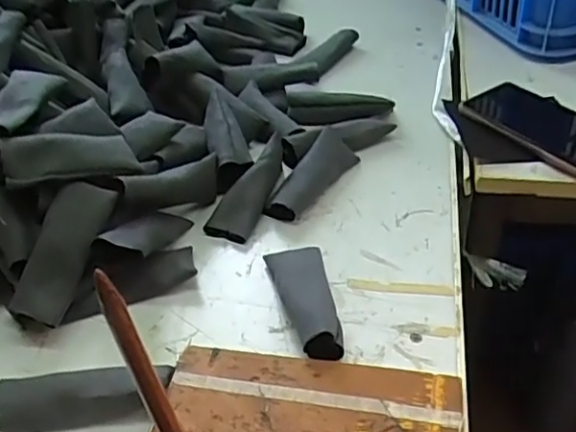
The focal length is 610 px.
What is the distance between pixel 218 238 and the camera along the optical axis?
0.501 meters

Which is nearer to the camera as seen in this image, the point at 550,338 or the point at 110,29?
the point at 110,29

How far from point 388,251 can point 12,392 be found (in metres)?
0.281

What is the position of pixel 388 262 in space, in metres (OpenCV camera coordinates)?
(0.077, 0.036, 0.467)

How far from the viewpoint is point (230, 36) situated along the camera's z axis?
2.337ft

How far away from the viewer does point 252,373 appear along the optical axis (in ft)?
1.258

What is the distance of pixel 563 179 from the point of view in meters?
0.517

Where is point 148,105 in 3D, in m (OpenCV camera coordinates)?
(-0.138, -0.109, 0.599)

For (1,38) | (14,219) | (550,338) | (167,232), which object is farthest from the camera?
(550,338)

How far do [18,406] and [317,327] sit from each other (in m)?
0.188

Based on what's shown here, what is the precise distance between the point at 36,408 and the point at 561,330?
2.369 ft

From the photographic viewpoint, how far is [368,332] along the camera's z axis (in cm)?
41.5

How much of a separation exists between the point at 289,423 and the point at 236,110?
1.083 feet

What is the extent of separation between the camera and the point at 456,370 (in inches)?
15.31

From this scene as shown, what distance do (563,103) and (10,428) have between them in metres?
0.552

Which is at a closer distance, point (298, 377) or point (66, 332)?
point (298, 377)

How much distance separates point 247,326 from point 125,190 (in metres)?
0.135

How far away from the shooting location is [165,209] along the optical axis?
52.6 centimetres

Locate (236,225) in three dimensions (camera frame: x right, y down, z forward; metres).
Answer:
(-0.043, 0.008, 0.506)

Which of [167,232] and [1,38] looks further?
[1,38]

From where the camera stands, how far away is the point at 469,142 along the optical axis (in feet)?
1.821

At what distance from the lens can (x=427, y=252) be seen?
0.471 meters

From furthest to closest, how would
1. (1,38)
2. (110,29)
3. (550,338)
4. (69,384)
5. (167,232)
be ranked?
1. (550,338)
2. (110,29)
3. (1,38)
4. (167,232)
5. (69,384)
